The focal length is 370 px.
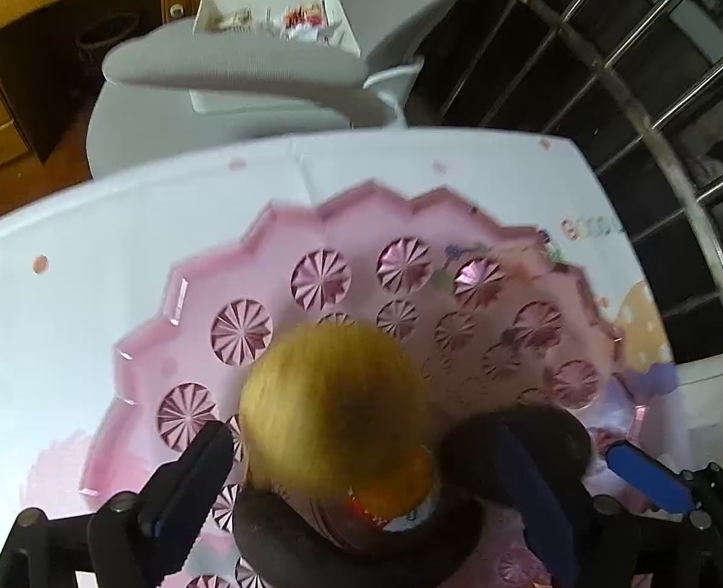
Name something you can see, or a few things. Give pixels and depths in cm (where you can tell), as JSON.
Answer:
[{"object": "pink scalloped plastic tray", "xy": [218, 292], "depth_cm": 14.0}, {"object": "yellow round fruit", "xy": [333, 400]}, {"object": "grey office chair", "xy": [241, 67], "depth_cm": 24.8}, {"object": "metal window grille", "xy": [695, 97]}, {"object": "dark round fruit", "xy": [519, 436], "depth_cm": 9.6}]

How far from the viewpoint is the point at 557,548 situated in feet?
0.20

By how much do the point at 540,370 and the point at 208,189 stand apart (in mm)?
231

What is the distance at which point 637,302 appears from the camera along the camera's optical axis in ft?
0.96

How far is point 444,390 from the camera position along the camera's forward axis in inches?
7.96

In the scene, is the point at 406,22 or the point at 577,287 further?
the point at 406,22

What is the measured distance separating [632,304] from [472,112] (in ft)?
1.84

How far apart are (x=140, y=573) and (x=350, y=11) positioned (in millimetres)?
647

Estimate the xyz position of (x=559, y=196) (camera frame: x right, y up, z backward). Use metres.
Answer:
(0.185, 0.095, -0.308)

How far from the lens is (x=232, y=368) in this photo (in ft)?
0.49

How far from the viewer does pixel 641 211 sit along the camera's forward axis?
0.41m

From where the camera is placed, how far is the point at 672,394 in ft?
0.89

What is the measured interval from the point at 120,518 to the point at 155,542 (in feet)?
0.03

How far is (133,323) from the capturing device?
0.18 m

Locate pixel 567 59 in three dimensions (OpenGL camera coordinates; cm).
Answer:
(32.3, 38.1, -43.9)

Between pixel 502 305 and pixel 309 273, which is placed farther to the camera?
pixel 502 305

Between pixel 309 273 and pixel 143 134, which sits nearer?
pixel 309 273

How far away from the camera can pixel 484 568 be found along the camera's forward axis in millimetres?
162
